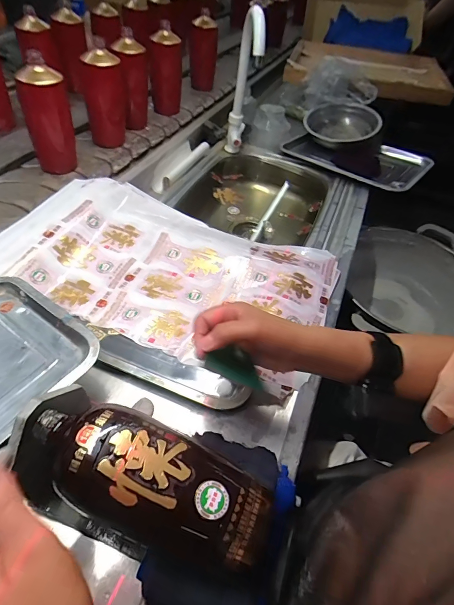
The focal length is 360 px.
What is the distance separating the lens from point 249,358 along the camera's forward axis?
1.326ft

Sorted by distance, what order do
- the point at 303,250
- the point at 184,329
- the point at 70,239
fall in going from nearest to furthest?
the point at 184,329, the point at 70,239, the point at 303,250

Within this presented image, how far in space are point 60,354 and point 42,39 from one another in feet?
2.918

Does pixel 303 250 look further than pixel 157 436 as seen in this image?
Yes

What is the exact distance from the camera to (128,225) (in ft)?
2.184

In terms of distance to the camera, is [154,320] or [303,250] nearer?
[154,320]

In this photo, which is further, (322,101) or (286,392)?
(322,101)

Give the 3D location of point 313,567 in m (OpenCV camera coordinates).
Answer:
(0.074, 0.226, 0.302)

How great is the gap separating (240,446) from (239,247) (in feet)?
1.188

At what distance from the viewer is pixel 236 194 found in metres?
0.827

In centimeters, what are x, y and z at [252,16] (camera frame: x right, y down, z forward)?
(4.7, -52.5, 65.3)

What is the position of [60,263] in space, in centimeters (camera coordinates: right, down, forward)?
(-27.3, -6.5, 58.4)

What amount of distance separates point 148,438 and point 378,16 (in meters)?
2.161

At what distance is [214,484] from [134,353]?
0.259 metres

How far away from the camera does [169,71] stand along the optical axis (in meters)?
0.950

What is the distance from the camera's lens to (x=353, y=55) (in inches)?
52.80

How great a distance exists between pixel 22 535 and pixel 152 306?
380mm

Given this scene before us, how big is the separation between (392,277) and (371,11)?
5.022ft

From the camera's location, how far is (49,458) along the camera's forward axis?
0.299 metres

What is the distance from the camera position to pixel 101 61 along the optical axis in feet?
2.402

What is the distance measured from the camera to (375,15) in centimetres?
167.0

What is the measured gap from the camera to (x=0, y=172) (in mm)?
731

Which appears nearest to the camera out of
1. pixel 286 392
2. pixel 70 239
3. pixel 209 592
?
pixel 209 592
